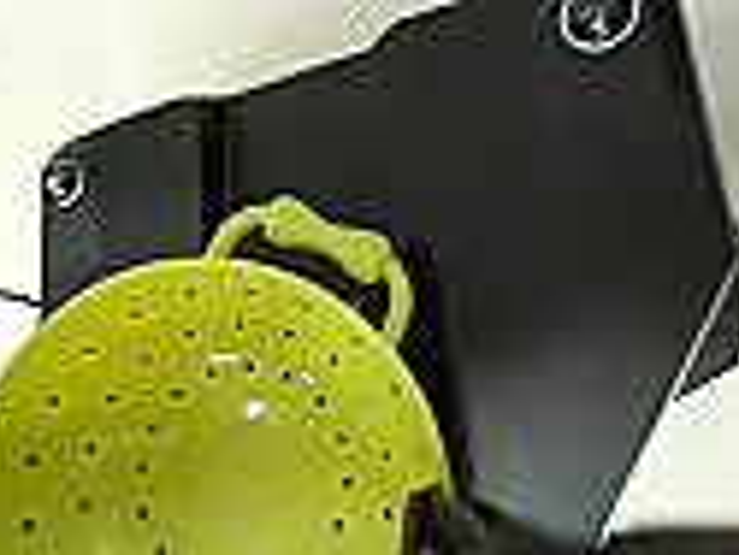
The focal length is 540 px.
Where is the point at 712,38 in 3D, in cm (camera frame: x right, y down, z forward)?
(37.3, -26.1, 58.3)

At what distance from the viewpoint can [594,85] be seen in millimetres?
385

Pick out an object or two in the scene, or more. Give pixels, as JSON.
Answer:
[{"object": "lime-yellow bowl", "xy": [198, 428]}]

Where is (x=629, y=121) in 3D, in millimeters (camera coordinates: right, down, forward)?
(182, -110, 375)

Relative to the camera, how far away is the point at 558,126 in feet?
1.28

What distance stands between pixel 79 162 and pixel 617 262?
526 mm

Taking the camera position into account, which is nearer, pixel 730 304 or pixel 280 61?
pixel 730 304

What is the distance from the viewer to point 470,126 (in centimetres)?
41.1

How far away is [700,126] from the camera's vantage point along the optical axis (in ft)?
1.18

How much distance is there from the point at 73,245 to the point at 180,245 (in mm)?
144

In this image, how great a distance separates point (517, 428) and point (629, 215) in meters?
0.17

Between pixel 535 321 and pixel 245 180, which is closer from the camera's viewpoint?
pixel 535 321

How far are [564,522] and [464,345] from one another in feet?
0.43

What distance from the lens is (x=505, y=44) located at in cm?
40.8

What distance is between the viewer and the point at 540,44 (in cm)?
39.9

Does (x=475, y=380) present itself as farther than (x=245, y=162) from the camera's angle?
No

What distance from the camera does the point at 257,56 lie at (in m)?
0.81

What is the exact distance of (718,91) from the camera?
0.58 metres
